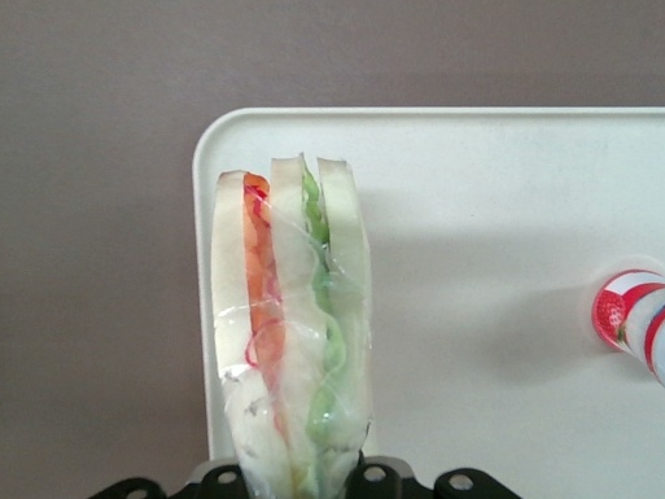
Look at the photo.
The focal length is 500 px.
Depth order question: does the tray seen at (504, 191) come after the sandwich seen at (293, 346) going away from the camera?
Yes

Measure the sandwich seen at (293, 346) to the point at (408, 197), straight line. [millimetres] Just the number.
180

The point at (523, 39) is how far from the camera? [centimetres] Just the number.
27.3

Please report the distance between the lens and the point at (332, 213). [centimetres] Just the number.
14.9

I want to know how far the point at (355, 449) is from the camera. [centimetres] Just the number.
11.6

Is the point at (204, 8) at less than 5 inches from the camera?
No

